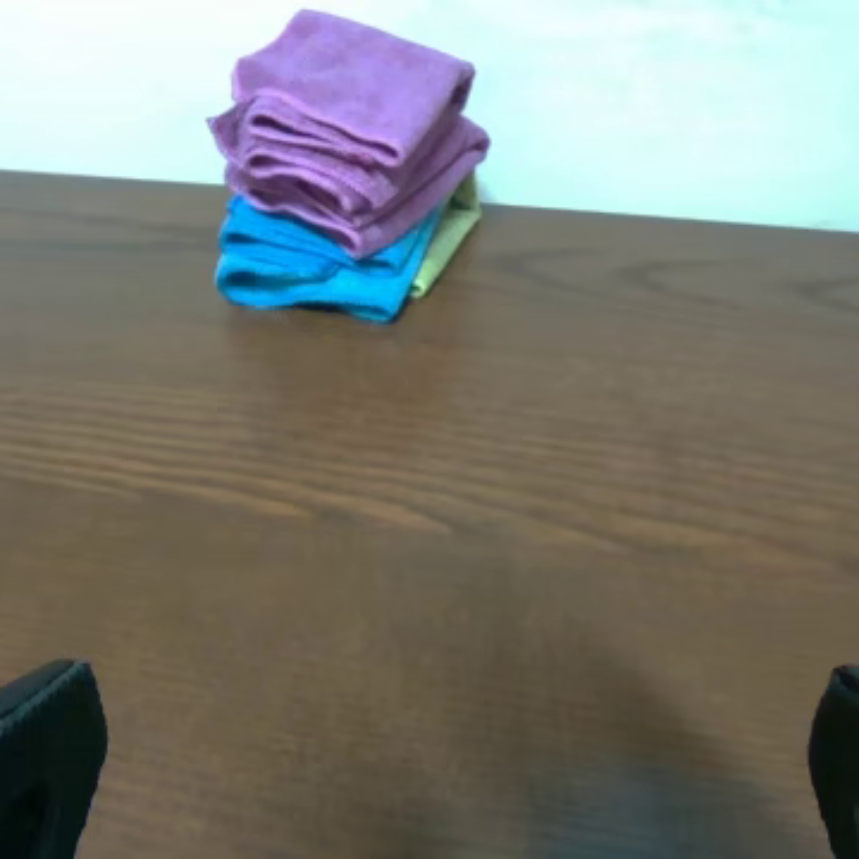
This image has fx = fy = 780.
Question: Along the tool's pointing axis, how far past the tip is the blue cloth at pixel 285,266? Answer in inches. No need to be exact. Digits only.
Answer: 15

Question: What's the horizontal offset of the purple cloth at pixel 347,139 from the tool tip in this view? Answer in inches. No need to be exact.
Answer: left by 2

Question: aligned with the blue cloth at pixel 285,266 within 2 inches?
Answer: no

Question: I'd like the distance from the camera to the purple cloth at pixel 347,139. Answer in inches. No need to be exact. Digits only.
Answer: 16

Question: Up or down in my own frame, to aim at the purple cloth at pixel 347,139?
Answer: up

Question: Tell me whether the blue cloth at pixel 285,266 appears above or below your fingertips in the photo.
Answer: above

